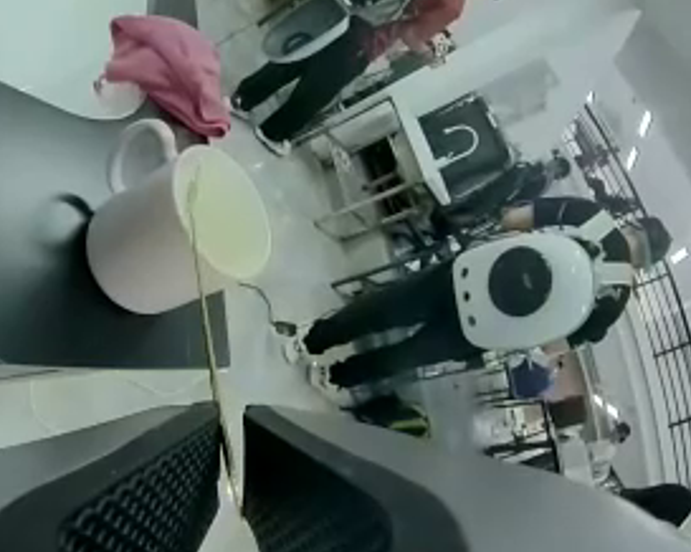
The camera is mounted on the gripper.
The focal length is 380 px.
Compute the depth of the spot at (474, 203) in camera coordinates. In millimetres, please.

2802 mm

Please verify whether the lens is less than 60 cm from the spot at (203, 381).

no

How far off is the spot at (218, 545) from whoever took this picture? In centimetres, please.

117.9 cm

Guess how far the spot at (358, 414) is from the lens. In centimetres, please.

215.7 cm

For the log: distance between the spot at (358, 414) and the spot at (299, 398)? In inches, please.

20.6 in

